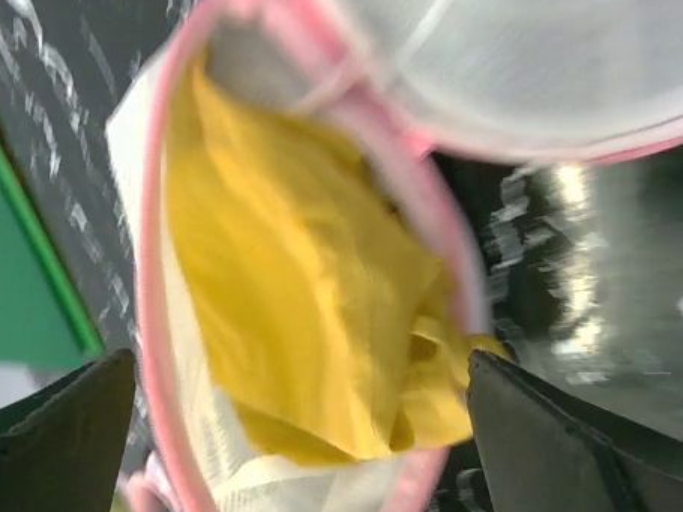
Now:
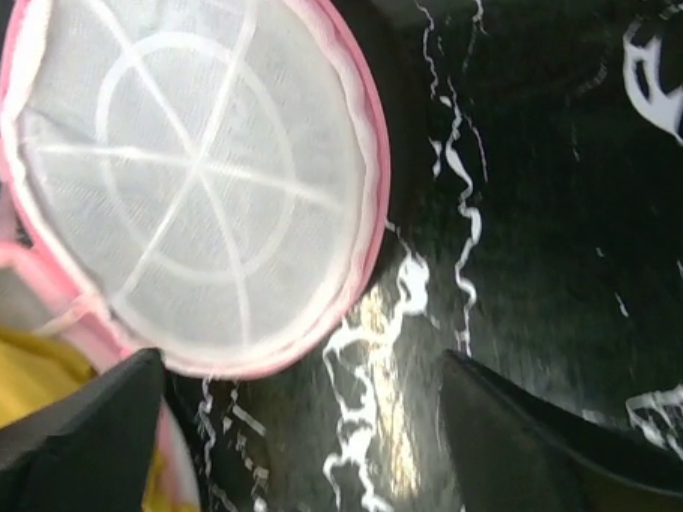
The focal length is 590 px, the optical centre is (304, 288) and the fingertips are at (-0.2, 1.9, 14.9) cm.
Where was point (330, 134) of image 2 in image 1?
out of view
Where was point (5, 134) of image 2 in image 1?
out of view
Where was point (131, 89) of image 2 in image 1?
out of view
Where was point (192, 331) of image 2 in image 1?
[520, 97]
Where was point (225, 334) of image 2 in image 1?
[577, 98]
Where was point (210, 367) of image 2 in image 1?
[549, 146]
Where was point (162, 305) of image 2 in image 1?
[473, 62]
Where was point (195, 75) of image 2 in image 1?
out of view
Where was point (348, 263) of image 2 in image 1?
out of view
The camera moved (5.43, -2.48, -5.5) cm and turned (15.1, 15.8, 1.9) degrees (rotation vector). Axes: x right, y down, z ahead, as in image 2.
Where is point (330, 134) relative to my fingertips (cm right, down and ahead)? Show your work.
In image 1: out of view, so can't triangulate
Estimated depth: about 17.4 cm
Right of the camera = (x - centre x) * depth / focal length = (330 - 304) * 17.4 / 590 = 0.8 cm
Down from the camera = (y - centre y) * depth / focal length = (134 - 288) * 17.4 / 590 = -4.5 cm
Offset = (right, down, depth) - fingertips = (0.8, -4.5, 17.4) - (-0.2, 1.9, 14.9) = (1.0, -6.4, 2.5) cm
Is that point where the fingertips would close? no
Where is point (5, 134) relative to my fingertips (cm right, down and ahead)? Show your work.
In image 1: out of view, so can't triangulate
Estimated depth: about 22.5 cm
Right of the camera = (x - centre x) * depth / focal length = (5 - 304) * 22.5 / 590 = -11.4 cm
Down from the camera = (y - centre y) * depth / focal length = (134 - 288) * 22.5 / 590 = -5.9 cm
Offset = (right, down, depth) - fingertips = (-11.4, -5.9, 22.5) - (-0.2, 1.9, 14.9) = (-11.2, -7.8, 7.6) cm
Is that point where the fingertips would close? no
